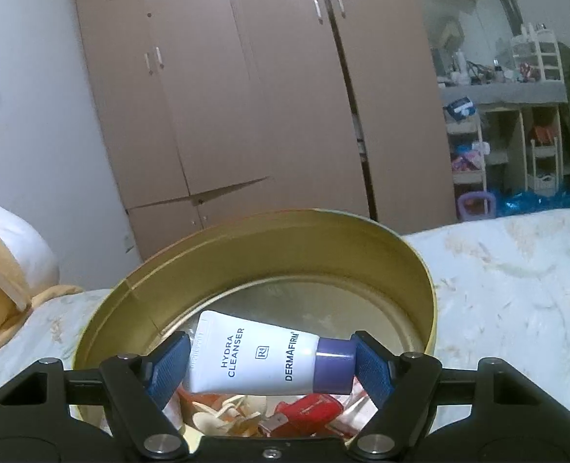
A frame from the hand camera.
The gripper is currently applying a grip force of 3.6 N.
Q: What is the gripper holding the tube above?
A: A round yellowish container
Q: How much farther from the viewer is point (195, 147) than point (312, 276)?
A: 1.24 metres
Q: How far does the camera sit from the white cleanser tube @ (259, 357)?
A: 0.12 metres
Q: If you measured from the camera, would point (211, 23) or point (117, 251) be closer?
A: point (211, 23)
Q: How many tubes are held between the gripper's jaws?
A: One
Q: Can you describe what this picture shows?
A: A black gripper holds a white and purple cleanser tube over a round yellowish container with assorted items in it, with brown cupboards and cluttered shelves in the background.
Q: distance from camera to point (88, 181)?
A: 1.55 metres
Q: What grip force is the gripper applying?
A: The gripper is applying a grip force of 3.6 N.
